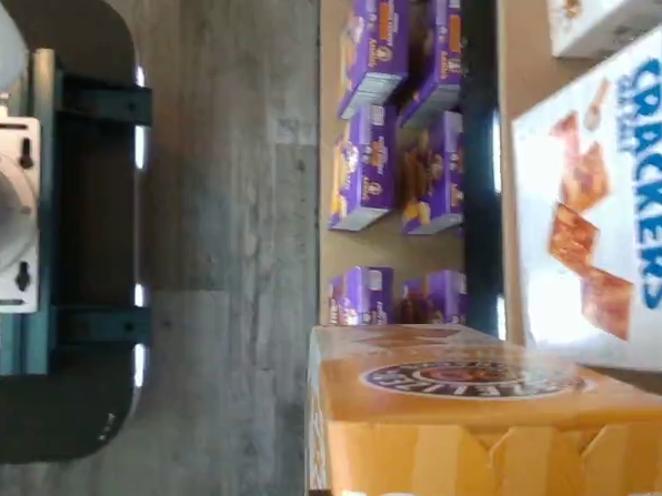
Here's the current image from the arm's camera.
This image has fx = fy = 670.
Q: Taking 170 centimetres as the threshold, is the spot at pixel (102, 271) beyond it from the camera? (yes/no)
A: no
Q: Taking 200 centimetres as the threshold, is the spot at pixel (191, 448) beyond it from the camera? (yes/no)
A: no
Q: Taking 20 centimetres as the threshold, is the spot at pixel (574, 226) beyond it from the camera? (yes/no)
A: yes
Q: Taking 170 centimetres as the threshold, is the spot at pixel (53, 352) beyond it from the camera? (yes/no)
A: no
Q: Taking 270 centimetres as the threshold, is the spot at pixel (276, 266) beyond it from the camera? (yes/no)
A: no
